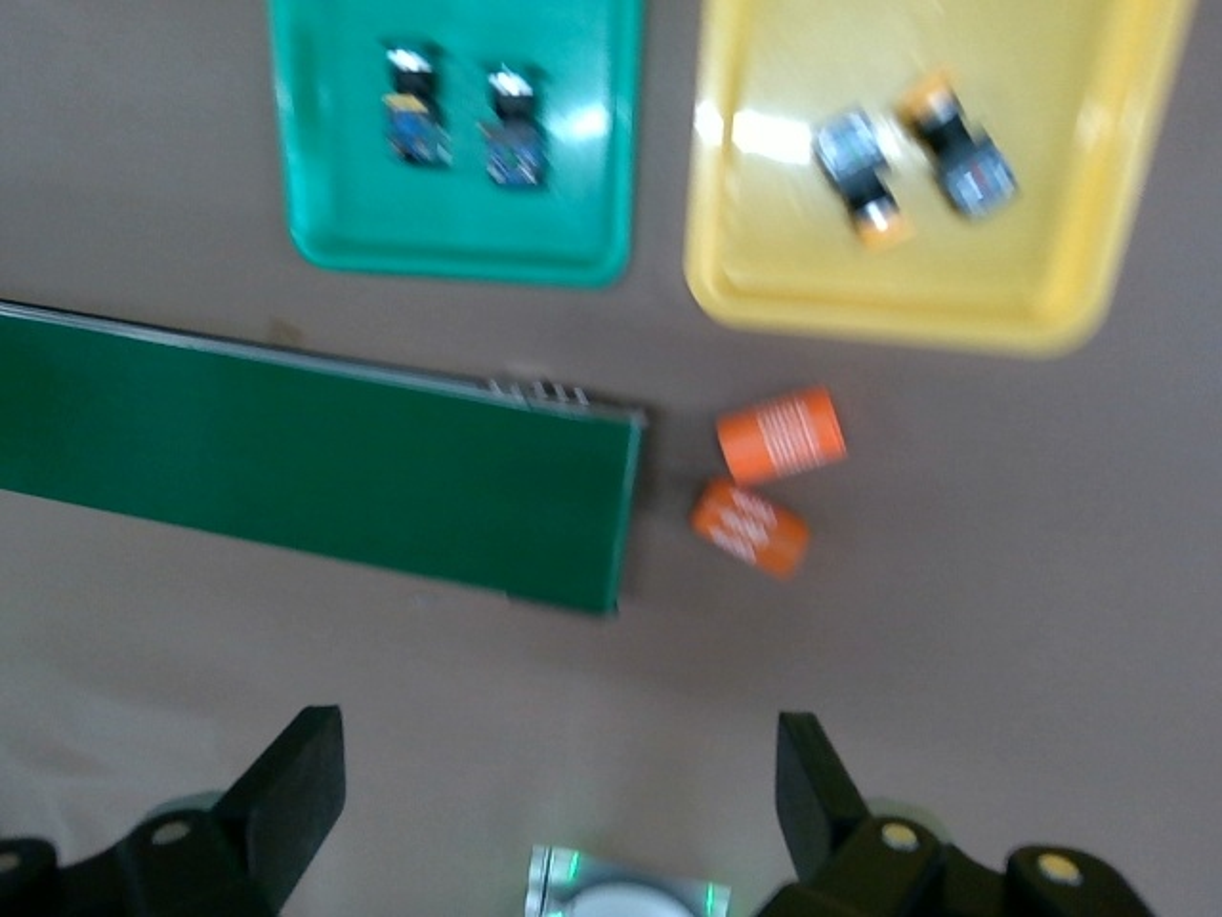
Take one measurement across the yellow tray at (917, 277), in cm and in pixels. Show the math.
Real span ≈ 27.1 cm
Opposite edges: (694, 142), (1142, 179)
Span in the image = √((1142 − 694)² + (179 − 142)²) = 450 px
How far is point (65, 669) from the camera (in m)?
0.753
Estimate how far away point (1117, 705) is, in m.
0.569
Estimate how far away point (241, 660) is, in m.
0.709
